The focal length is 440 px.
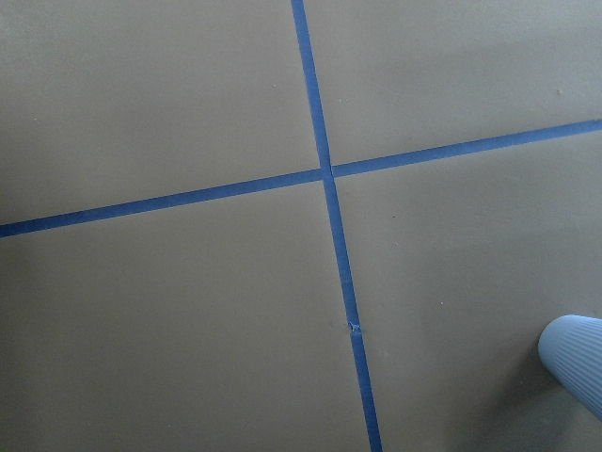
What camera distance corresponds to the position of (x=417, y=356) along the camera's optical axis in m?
0.371

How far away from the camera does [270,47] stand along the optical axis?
36.1cm

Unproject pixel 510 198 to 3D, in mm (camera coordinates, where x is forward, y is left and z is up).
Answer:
(369, -176, 25)

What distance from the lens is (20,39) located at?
0.357 metres

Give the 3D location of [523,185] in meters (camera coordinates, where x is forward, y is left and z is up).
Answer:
(0.368, -0.187, 0.036)

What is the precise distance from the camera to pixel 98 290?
36.4 centimetres

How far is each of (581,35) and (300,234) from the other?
29.0 cm

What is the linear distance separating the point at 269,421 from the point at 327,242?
0.521 feet

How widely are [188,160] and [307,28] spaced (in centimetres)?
14.6

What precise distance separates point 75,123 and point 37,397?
0.231 meters

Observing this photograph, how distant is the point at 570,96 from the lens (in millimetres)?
367

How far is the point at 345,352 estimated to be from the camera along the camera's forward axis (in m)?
0.369

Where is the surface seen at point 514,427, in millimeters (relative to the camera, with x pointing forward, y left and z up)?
(374, -182, -171)

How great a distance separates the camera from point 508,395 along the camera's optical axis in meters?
0.373

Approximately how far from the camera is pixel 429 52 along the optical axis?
364 millimetres

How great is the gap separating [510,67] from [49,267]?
16.49 inches

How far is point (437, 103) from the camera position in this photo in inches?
14.38

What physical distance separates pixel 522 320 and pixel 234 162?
0.910 feet
